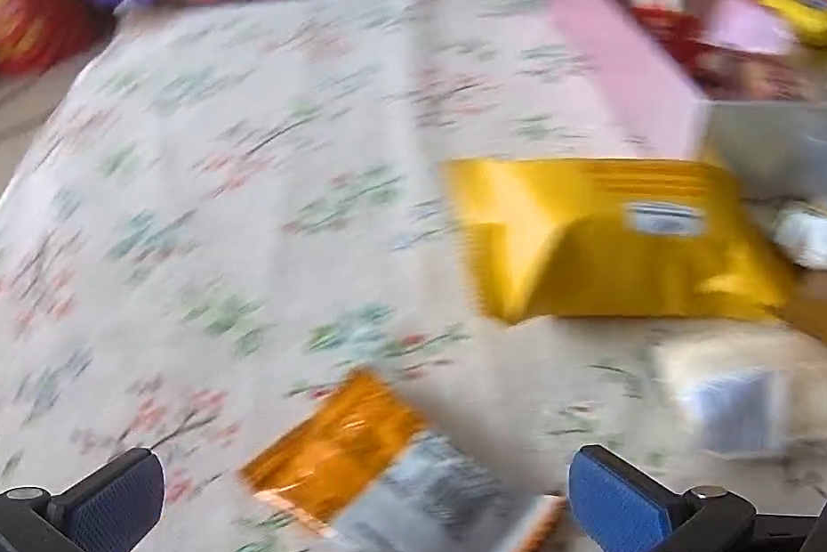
Comparing the floral cloth seen at 225,223 with the orange packet, the nearer to the camera is the orange packet.
The range from the camera to the pink box is 222 millimeters.
The yellow pack seen at 561,236 lies at roughly 184 millimeters from the camera.
The yellow pack seen at 561,236 has a width of 49 millimeters.
